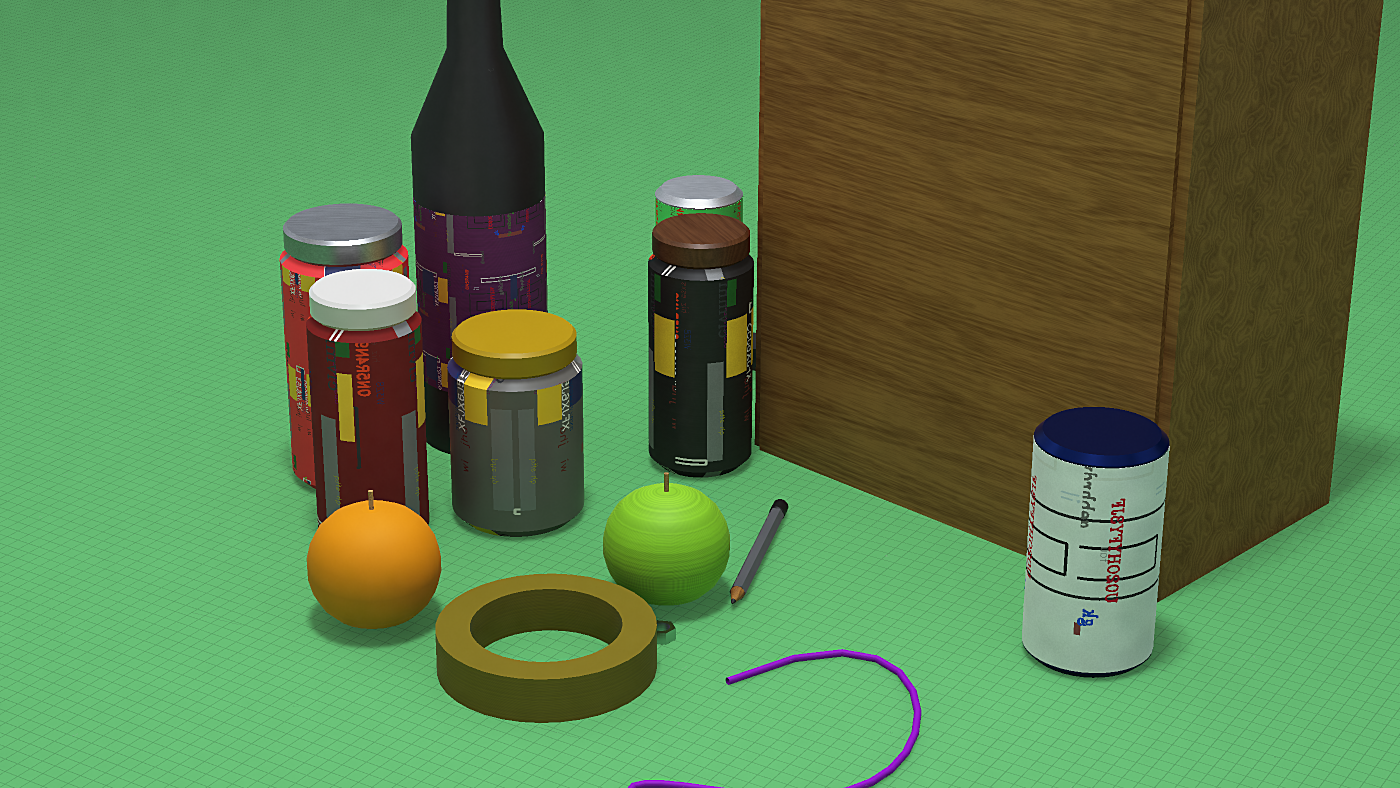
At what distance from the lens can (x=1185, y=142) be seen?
131.1cm

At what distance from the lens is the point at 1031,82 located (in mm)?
1363

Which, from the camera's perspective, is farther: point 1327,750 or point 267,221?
point 267,221

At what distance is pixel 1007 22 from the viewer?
53.64 inches

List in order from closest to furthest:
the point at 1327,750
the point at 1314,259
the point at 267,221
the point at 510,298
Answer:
the point at 1327,750, the point at 1314,259, the point at 510,298, the point at 267,221

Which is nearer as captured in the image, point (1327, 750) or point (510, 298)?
point (1327, 750)

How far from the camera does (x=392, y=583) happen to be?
4.420 ft

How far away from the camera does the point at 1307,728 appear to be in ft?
4.242

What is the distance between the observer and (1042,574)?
1326 millimetres

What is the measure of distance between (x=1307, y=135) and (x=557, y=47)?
3.539 feet

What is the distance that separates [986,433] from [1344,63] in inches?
10.64

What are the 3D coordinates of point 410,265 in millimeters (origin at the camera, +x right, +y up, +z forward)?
(-201, 89, 1863)

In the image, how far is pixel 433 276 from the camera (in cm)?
153.7

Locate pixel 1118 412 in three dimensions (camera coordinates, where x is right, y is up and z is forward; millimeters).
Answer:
(208, -9, 1335)

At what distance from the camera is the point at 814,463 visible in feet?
5.101

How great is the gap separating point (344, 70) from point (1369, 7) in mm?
1109

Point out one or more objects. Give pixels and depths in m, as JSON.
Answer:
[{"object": "jar", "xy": [367, 391], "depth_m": 1.416}, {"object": "nut", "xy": [665, 632], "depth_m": 1.364}]

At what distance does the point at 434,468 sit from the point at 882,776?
416 millimetres
